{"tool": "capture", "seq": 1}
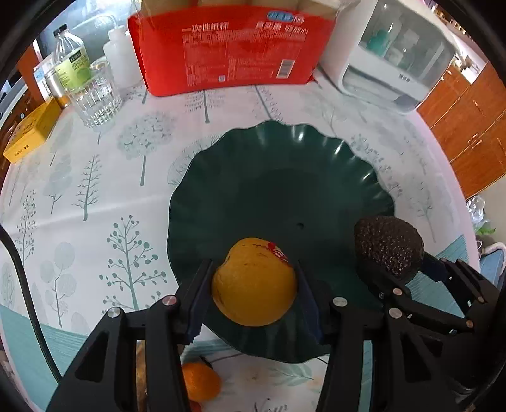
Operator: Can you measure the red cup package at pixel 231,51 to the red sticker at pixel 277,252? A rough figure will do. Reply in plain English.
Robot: It's about 25 cm.
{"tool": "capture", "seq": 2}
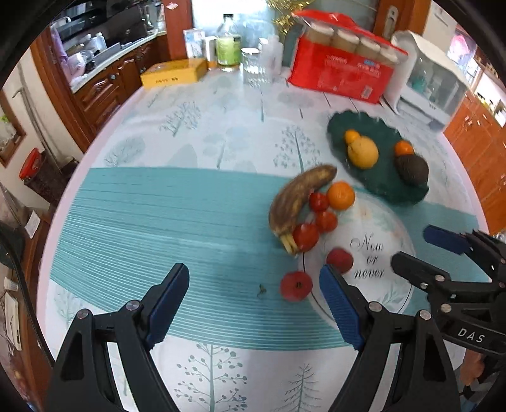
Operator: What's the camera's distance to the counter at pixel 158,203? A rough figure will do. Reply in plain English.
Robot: Roughly 25 cm from the viewpoint.
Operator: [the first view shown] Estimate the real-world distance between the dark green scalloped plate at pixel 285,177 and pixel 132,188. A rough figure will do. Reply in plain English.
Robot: That's roughly 17 cm.
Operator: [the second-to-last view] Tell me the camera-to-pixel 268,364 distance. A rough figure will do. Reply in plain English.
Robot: It's 14 cm away.
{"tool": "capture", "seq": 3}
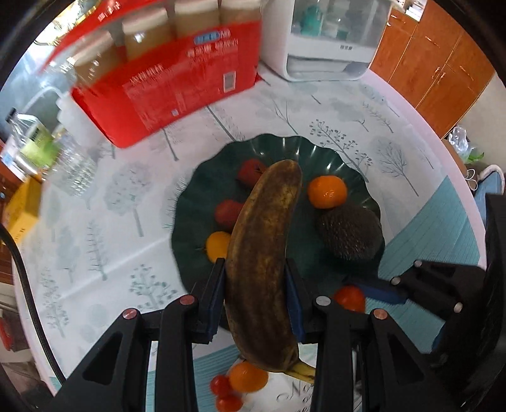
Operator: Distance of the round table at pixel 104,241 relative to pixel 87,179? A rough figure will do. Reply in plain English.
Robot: Close to 13 cm.
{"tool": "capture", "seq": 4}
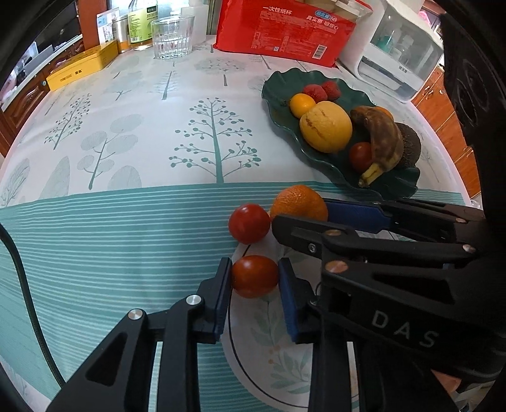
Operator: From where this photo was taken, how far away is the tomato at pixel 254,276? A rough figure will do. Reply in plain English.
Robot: Roughly 11 cm.
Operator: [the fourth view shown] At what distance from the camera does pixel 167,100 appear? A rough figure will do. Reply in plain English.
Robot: Maybe 19 cm.
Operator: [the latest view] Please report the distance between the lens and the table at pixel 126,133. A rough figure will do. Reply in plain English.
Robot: Roughly 16 cm.
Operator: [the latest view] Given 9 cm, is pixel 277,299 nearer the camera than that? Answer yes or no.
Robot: No
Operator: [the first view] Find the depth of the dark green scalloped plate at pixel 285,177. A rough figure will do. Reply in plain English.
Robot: It's about 20 cm away.
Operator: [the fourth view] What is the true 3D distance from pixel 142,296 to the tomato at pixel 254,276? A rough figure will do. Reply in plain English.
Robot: Best guess: 8 cm.
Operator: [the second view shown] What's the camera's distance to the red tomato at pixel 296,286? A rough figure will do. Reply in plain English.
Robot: Around 18 cm.
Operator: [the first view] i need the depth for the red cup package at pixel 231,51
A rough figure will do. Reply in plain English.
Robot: It's 19 cm away.
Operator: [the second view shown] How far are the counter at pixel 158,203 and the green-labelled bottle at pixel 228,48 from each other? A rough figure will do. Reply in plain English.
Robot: About 48 cm, straight-line.
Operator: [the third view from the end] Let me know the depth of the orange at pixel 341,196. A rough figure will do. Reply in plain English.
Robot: Roughly 23 cm from the viewpoint.
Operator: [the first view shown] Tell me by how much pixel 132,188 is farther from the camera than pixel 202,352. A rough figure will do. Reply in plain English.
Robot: Looks like 4 cm.
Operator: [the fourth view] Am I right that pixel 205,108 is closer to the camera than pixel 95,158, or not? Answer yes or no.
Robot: No
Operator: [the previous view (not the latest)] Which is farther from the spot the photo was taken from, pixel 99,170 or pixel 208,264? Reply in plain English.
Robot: I think pixel 99,170.
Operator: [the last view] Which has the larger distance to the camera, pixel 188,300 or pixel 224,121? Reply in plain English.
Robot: Pixel 224,121 is deeper.
